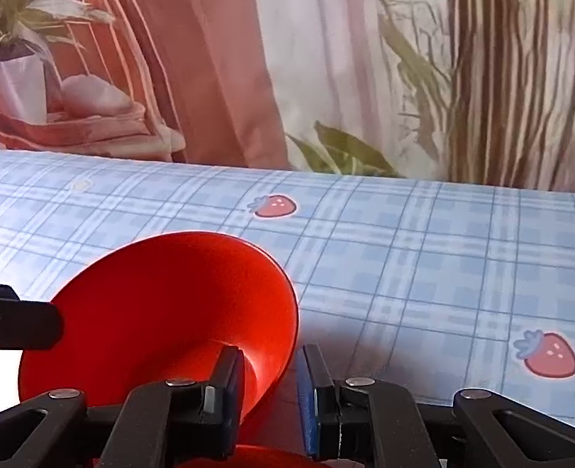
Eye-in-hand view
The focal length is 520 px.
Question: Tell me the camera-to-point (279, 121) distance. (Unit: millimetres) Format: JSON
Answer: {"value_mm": 441}

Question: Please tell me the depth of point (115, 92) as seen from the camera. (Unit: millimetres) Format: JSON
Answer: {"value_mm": 493}

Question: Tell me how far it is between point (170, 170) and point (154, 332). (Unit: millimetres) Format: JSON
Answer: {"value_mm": 173}

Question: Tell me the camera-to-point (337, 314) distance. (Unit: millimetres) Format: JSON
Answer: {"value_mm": 256}

